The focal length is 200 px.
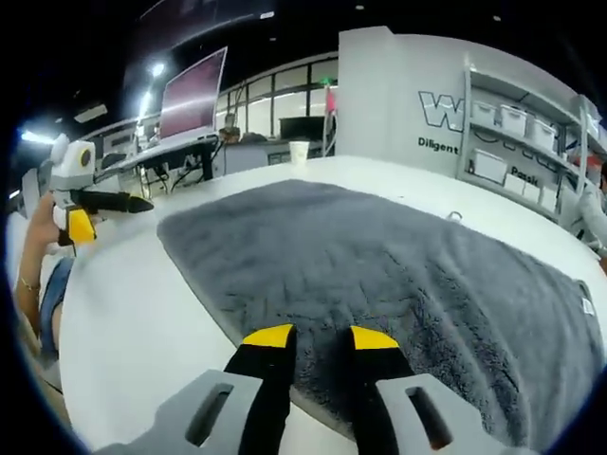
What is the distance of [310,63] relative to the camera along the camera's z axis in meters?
2.821

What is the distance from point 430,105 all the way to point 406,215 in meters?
2.528

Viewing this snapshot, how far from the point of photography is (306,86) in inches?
123.10

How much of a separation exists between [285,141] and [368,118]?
3.697 ft

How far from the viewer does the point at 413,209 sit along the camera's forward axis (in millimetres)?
307

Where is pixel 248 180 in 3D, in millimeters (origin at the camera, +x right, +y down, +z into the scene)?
(-172, -145, 489)

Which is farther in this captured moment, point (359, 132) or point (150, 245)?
point (359, 132)

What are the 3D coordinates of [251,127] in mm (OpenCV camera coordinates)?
(-1622, -2832, 4494)

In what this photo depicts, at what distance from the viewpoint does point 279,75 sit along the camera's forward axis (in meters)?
3.348

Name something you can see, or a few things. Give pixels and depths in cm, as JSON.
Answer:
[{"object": "monitor", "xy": [194, 95], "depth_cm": 35.7}, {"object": "grey fluffy towel", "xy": [398, 275], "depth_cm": 16.6}, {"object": "paper cup", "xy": [299, 152], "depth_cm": 66.5}]

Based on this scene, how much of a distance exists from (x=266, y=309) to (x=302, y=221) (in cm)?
14.3

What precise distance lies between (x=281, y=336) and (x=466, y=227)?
0.327m

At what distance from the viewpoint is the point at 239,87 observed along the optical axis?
4168 mm

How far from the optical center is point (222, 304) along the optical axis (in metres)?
0.136

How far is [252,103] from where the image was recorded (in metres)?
4.173

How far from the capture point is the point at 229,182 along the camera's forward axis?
0.484m

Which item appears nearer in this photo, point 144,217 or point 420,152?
point 144,217

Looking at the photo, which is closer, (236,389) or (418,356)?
(236,389)
